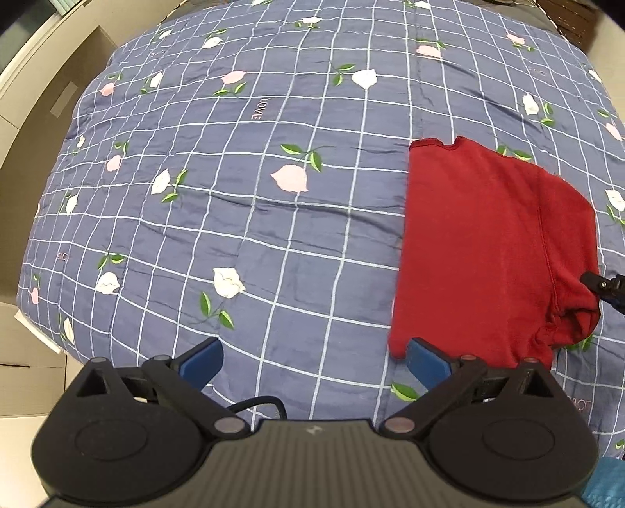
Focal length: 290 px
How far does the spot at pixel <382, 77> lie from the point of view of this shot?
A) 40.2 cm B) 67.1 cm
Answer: A
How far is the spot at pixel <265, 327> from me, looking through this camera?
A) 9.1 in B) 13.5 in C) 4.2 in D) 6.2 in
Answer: B
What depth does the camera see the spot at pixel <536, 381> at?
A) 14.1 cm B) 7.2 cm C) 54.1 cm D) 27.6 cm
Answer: B
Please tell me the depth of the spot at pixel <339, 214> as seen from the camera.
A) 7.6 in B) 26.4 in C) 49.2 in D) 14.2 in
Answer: D
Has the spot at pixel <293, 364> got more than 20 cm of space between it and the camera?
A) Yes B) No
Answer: A
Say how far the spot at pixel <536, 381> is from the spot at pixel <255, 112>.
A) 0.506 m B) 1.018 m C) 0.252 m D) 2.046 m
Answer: A
